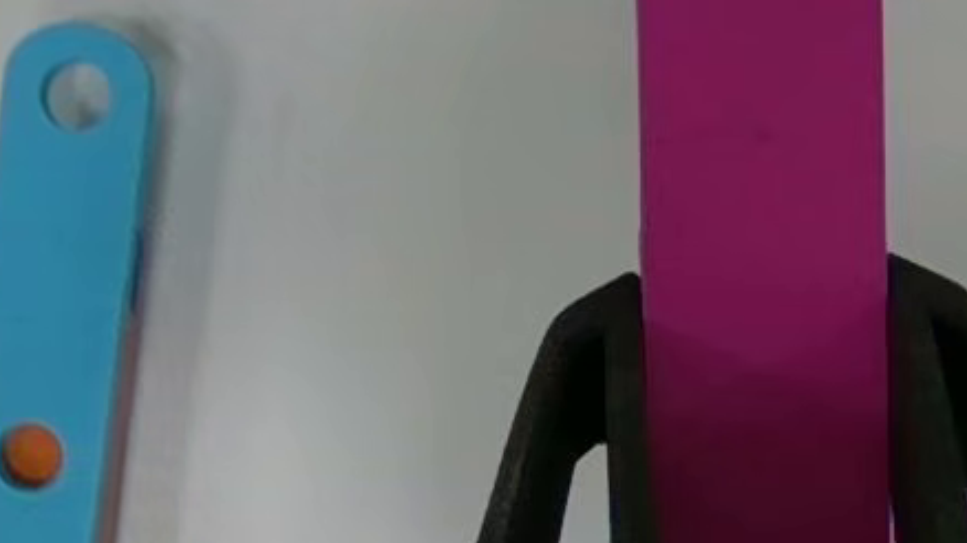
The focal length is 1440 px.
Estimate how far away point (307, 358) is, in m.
0.212
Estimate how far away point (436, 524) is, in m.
0.213
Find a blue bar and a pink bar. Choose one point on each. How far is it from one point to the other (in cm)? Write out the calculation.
Blue bar: pixel (23, 455), depth ≈ 20.1 cm
Pink bar: pixel (762, 9), depth ≈ 12.4 cm
Gap in the image plane ≈ 10.6 cm
Depth gap = 20.1 - 12.4 = 7.7 cm
Straight-line distance = sqrt(gap in the image plane^2 + depth gap^2) = sqrt(10.6^2 + 7.7^2) = 13.1 cm
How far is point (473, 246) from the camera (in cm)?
21.3
